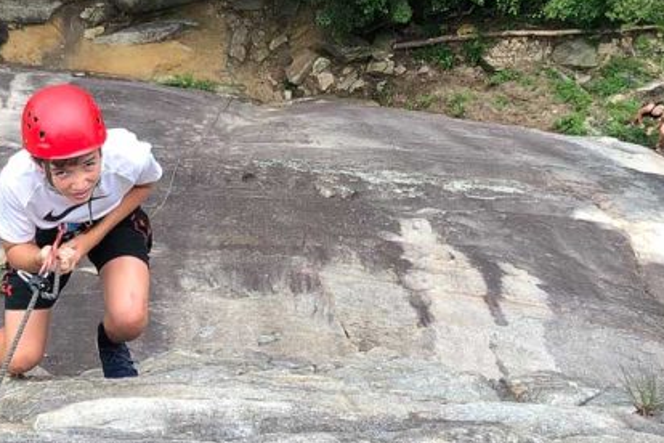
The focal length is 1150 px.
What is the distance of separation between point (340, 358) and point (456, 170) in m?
4.34

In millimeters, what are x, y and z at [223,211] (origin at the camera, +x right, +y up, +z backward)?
(-815, 82, -8664)

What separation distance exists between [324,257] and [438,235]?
1131 mm

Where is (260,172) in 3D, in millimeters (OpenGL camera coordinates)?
(-605, 418, -9730)

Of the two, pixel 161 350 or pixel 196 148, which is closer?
pixel 161 350

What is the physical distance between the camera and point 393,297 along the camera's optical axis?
7560 mm

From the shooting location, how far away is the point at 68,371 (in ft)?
19.6

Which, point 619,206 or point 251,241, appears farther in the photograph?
point 619,206

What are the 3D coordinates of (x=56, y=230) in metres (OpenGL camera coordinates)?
(-1.14, -0.03, -4.79)

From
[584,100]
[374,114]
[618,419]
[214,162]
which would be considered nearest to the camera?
[618,419]

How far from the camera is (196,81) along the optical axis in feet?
58.9

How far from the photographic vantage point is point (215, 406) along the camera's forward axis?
4.24 m

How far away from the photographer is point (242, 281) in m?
7.49

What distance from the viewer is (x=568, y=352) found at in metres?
7.07

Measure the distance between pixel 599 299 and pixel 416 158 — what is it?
3129mm

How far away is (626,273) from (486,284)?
1.36 m

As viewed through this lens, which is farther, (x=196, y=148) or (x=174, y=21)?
(x=174, y=21)

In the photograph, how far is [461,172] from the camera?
34.0 ft

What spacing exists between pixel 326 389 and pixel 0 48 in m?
14.4

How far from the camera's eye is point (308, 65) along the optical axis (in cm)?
1907

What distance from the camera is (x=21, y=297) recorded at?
5.03 meters

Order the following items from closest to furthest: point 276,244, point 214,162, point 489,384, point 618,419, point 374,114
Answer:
point 618,419 < point 489,384 < point 276,244 < point 214,162 < point 374,114

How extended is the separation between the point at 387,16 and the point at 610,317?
12.2 m
